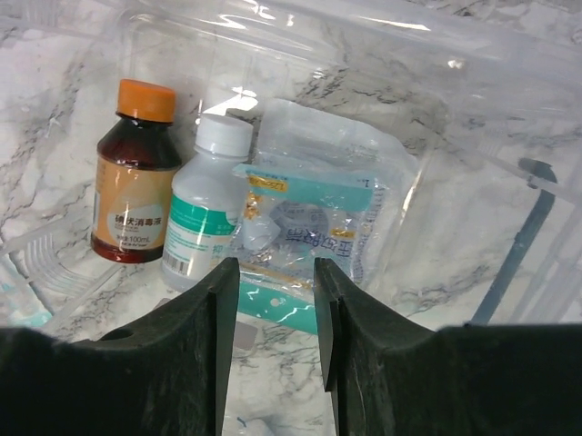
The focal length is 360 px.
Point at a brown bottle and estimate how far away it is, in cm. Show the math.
Pixel: (138, 163)
Edge pixels: (131, 263), (144, 83)
Span in pixels = √((144 - 131)² + (263 - 83)²) = 180 px
Actual span ≈ 9.9 cm
Depth = focal length × actual span / span in pixels = 360 × 9.9 / 180 = 19.8 cm
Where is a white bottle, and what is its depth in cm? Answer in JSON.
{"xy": [209, 195], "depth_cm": 18.6}
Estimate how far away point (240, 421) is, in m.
0.301
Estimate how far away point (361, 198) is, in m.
0.152
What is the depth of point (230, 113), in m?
0.214
